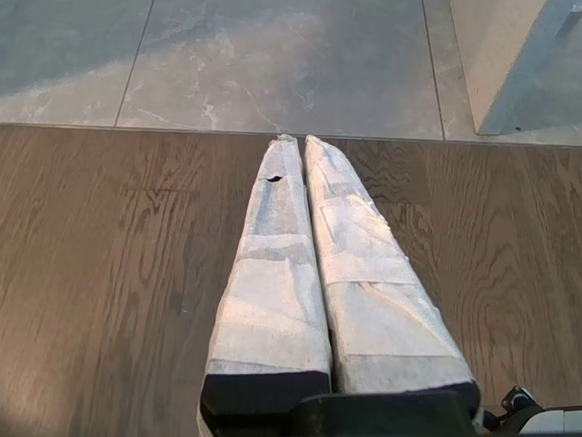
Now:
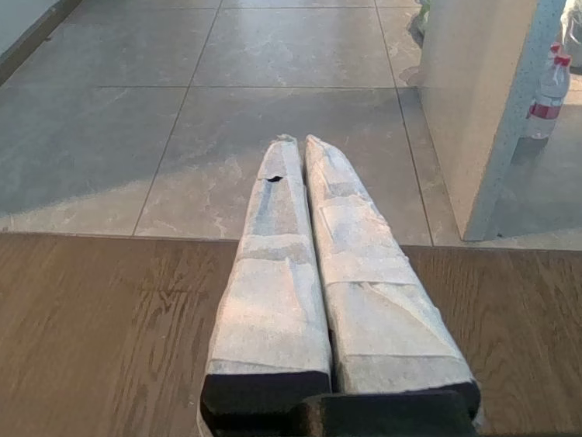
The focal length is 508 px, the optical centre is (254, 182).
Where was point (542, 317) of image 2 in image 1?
[553, 220]
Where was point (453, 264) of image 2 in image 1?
[464, 162]
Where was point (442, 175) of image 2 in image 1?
[460, 55]
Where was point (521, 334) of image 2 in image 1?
[529, 240]
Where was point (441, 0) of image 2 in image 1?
out of view
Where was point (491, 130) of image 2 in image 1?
[530, 13]
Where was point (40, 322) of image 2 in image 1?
[21, 225]
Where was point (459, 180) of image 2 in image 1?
[480, 66]
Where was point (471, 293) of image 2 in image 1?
[481, 194]
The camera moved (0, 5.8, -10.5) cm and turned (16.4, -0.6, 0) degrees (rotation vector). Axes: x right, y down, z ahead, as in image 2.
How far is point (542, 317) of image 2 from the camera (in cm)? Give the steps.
Same point in image 1: (553, 220)
Lens distortion: small
Corrected for the turn = (553, 220) rotated by (-16.4, 0.6, 0) degrees = (580, 375)
Shift in y = 375 - 317 = 58 px
Pixels from centre = 375 - 182 = 193 px
Depth = (focal length · move down - pixels from centre · move ahead) / shift = (508 · 5.8 - 193 · (-10.5)) / 58 = (2946.4 - (-2026.5)) / 58 = 4972.9 / 58 = 85.7 cm
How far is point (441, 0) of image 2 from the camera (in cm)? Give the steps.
Same point in image 1: out of view, so can't triangulate
Estimated depth ≈ 121.9 cm
